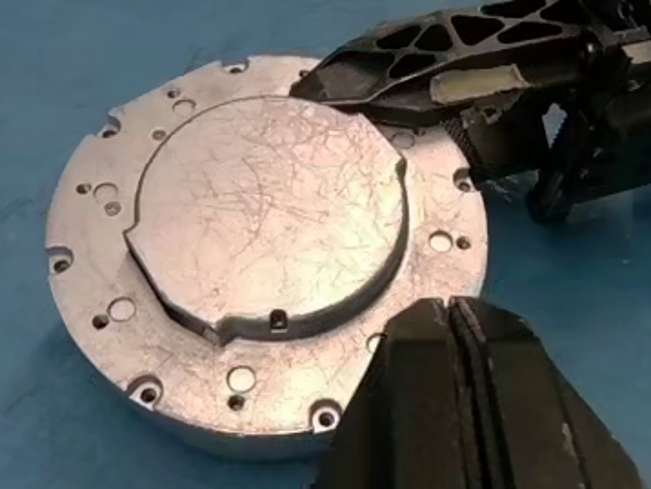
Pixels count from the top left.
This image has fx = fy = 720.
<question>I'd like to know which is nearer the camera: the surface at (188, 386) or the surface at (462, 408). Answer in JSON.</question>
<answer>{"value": "surface at (462, 408)"}</answer>
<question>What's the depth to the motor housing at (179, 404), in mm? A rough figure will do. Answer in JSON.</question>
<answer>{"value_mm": 136}</answer>
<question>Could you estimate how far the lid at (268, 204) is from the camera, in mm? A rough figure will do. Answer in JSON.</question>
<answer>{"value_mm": 151}</answer>
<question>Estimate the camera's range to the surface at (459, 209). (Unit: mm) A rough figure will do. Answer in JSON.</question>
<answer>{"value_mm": 155}</answer>
